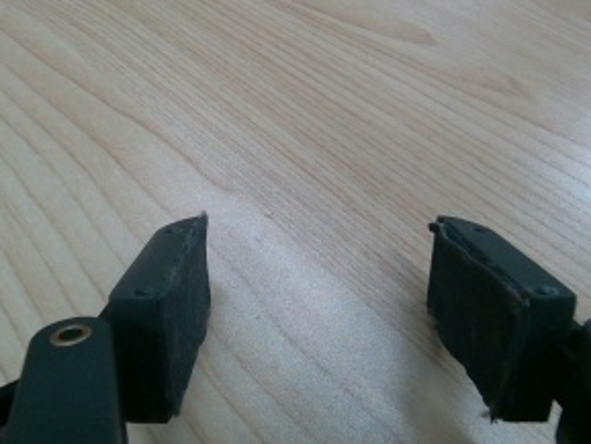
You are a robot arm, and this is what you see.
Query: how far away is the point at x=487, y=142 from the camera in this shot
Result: Looks like 136 mm.
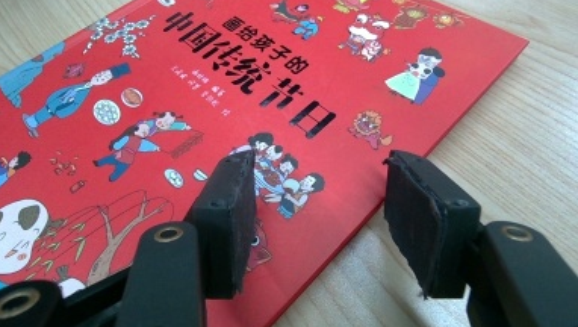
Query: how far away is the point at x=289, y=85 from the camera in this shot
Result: Looks like 129 mm.
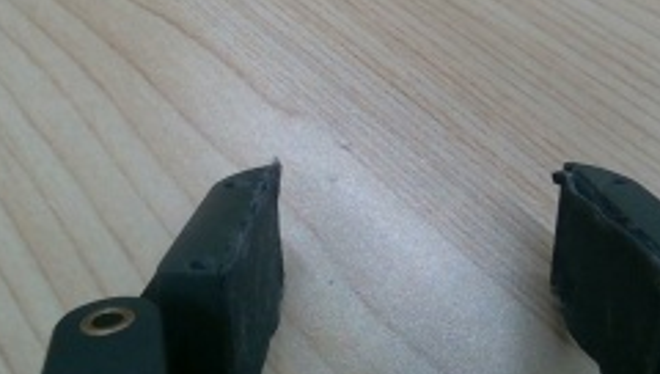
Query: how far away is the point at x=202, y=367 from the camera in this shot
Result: Looks like 68 mm.
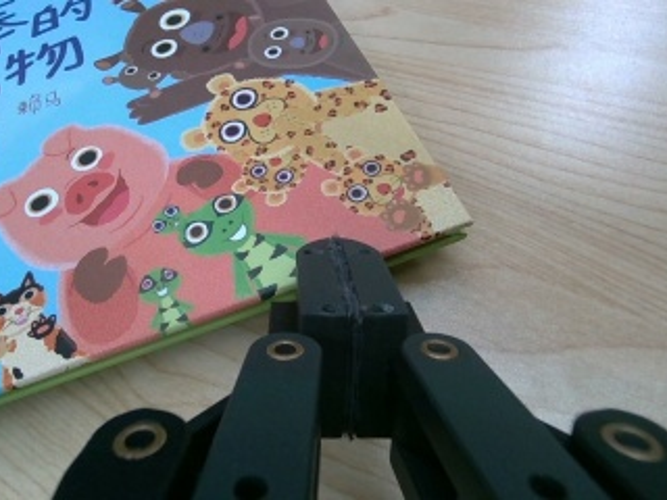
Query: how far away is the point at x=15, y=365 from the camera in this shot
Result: Looks like 90 mm.
